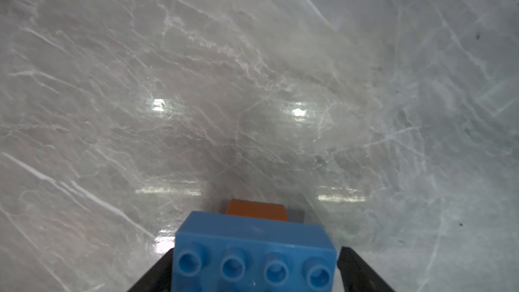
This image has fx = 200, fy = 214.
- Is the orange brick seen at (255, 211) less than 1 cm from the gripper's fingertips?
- no
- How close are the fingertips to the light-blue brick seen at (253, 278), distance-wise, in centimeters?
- around 2.0 cm
